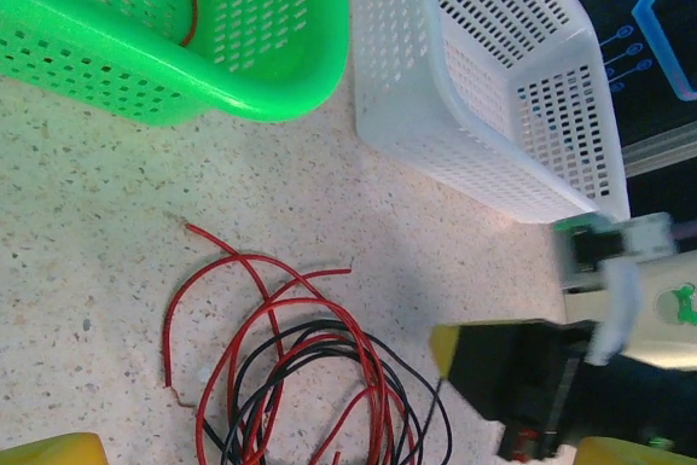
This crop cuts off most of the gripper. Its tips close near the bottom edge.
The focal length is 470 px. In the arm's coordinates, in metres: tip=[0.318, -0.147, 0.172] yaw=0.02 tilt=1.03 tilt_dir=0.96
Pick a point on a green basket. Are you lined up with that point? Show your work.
Green basket: pixel (262, 59)
Where the gripper would land, going straight down: (83, 442)
Offset right in the image ≈ 0.041 m
Offset up in the image ≈ 0.188 m
Image right, in the arm's axes = (cos(yaw), sin(yaw)) = (cos(0.02), sin(0.02)) = (1.000, 0.020)
Image up, in the arm's axes = (-sin(yaw), cos(yaw)) = (-0.020, 1.000)
Move = offset right × image right + offset up × image up = 0.041 × (1.000, 0.020) + 0.188 × (-0.020, 1.000) = (0.037, 0.189) m
Target = tip + move = (0.318, -0.147) + (0.037, 0.189) = (0.355, 0.042) m
Length of the move = √(0.037² + 0.189²) = 0.193 m
Lined up (within 0.02 m)? 0.193 ≥ 0.02, so no
